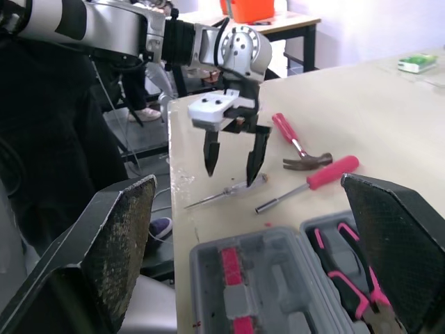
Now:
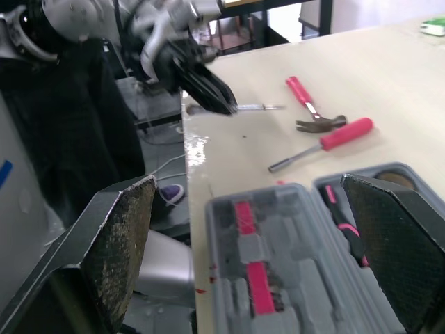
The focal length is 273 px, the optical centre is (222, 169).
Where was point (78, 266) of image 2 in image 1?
on the gripper
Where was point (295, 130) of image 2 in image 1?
[282, 168]
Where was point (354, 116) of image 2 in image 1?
[340, 154]
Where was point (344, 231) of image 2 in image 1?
[334, 279]
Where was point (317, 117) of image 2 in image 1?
[303, 155]
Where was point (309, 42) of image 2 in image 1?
[294, 77]
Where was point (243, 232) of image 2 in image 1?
[229, 283]
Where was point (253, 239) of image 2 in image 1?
[240, 290]
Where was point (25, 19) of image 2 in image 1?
moved
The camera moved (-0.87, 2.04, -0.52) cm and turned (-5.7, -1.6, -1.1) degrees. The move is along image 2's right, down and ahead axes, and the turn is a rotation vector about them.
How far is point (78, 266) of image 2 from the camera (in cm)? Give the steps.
In image 1: it moves with the camera, so can't triangulate
Depth by eye ≈ 5.5 cm
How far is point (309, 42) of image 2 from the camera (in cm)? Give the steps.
In image 1: (294, 77)
Lens distortion: small
Without the rotation = (294, 77) rotated by (5.7, 1.6, 1.1) degrees = (307, 46)
Shift in y = 46 - 42 = 4 px, too small to triangulate
Depth by eye ≈ 69.3 cm
